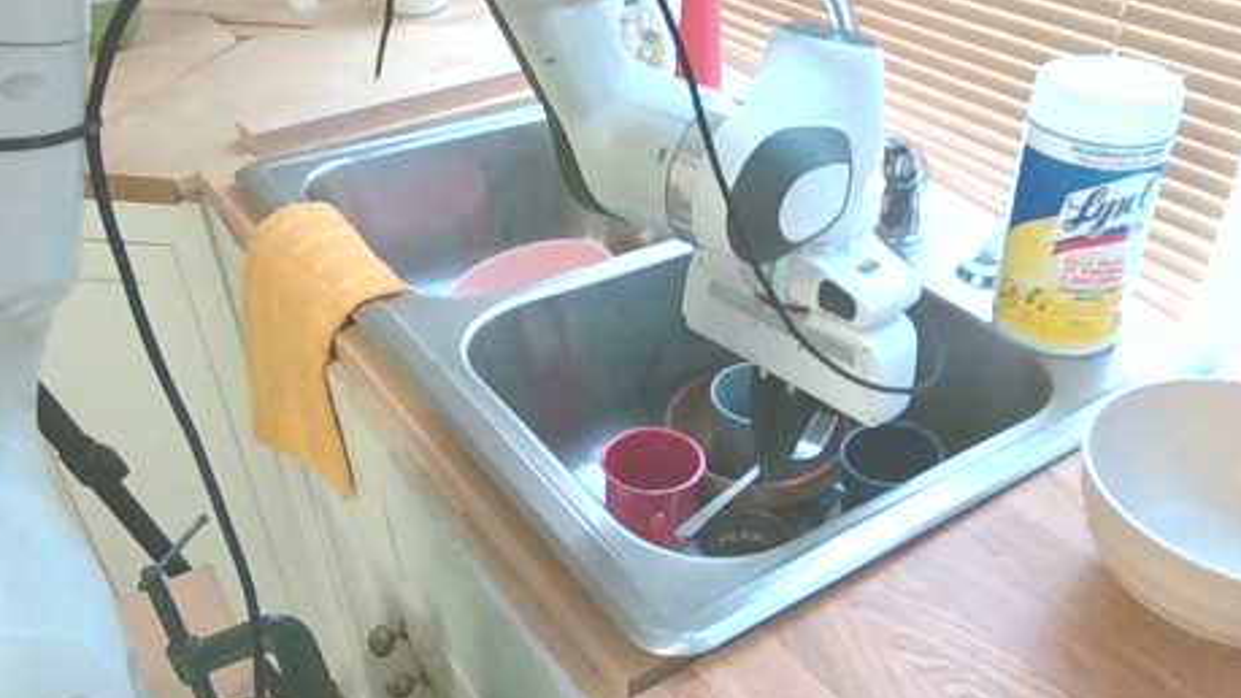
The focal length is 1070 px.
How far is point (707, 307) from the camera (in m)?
0.820
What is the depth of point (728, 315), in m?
0.806
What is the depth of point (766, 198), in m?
0.601
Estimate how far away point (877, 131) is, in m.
0.675
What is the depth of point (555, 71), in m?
0.601
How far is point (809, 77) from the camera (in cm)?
62.8
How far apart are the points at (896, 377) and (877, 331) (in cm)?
3.7
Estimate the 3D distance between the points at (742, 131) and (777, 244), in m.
0.068
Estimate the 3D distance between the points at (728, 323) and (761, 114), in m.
0.226
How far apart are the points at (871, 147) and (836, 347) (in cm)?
13.9
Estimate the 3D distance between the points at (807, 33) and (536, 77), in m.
0.163
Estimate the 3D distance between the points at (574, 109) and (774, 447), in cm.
31.8
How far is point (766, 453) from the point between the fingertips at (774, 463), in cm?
1.9
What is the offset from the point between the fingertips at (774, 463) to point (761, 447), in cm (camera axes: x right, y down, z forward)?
-1.2, -1.3, -1.3
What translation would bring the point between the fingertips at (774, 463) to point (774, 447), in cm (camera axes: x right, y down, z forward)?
-0.2, -1.4, -2.5
